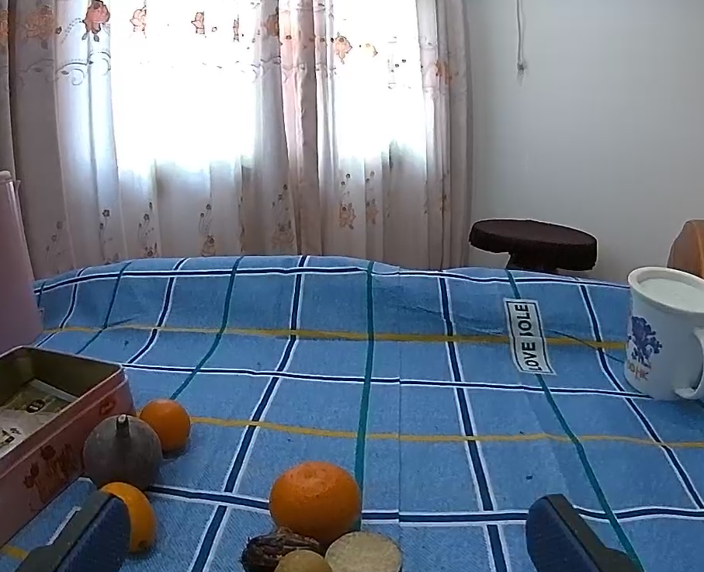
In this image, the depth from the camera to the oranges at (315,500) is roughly 0.216m.
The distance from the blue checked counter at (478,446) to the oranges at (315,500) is 0.133m.
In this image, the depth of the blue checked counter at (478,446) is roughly 0.299m.
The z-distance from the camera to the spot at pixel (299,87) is 1.560m.
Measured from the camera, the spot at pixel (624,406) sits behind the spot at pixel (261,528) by 0.116m.
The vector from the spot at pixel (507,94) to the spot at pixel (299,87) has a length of 1.378m.
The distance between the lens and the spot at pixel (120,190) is 1.155m.
